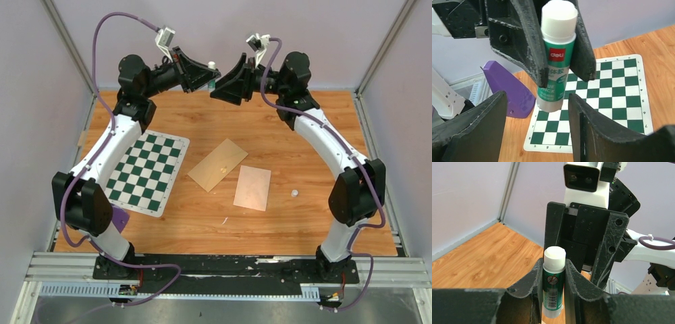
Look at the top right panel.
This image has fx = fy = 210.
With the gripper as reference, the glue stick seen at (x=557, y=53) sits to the right.
